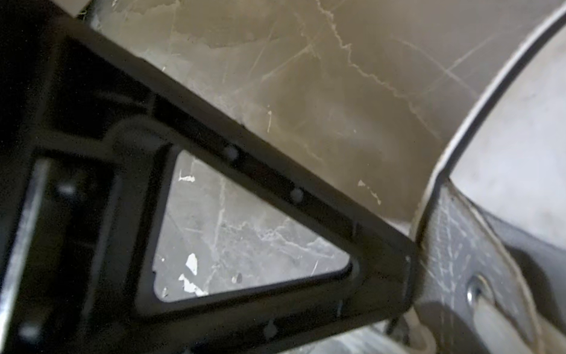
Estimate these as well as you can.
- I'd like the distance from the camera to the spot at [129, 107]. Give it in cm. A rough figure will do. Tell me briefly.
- 8cm or so.
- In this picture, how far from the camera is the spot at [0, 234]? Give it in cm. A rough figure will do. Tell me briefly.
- 7cm from the camera.
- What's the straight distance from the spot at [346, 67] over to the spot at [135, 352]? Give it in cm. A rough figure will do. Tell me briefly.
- Just about 11cm.
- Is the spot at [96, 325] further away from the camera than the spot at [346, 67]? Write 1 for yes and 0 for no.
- 0
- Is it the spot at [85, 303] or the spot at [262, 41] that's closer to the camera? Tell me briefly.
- The spot at [85, 303].
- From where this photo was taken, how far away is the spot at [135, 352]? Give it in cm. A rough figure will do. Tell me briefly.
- Close to 8cm.
